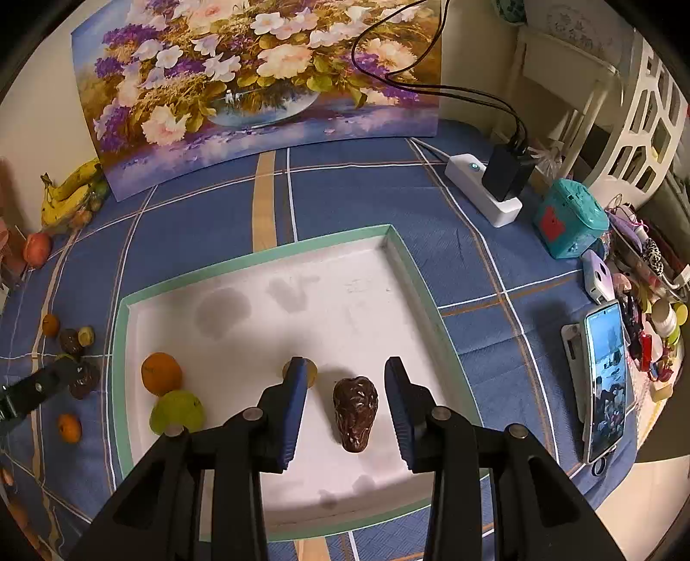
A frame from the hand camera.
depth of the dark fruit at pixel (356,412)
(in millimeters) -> 163
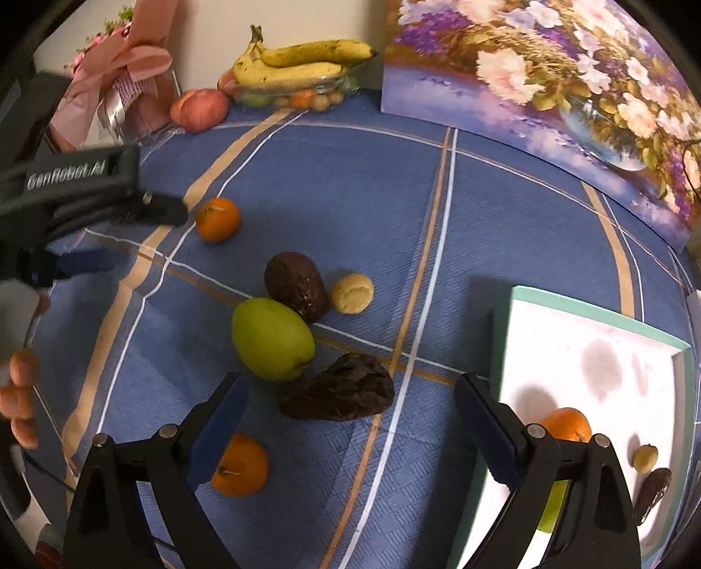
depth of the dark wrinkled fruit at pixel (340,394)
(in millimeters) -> 111
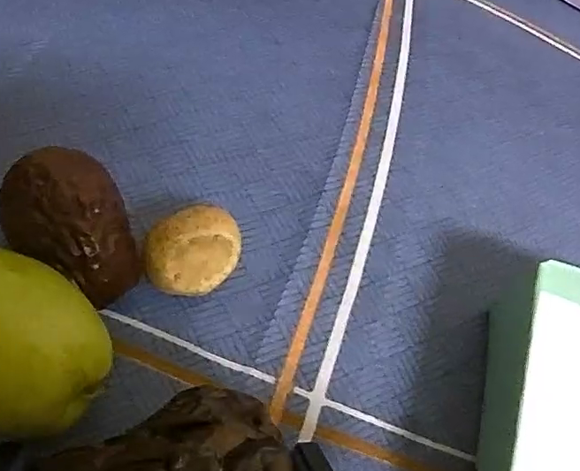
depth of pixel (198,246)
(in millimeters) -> 133
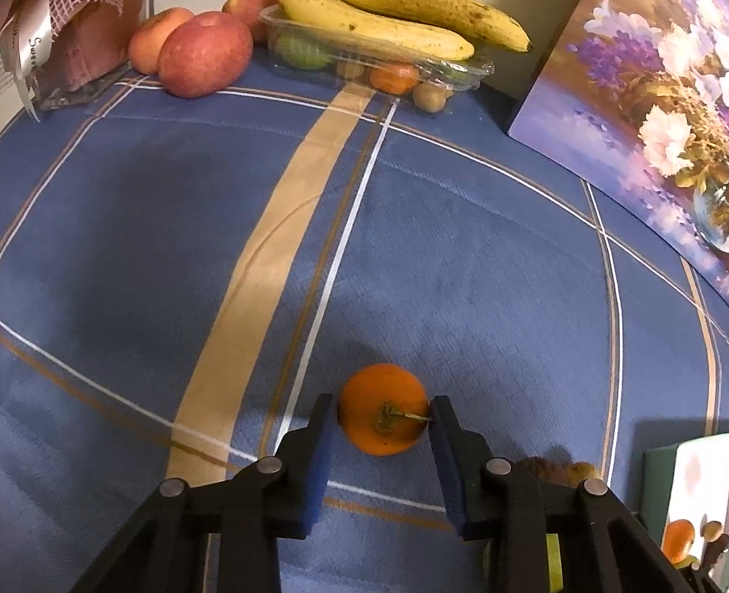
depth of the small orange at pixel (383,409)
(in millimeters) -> 106
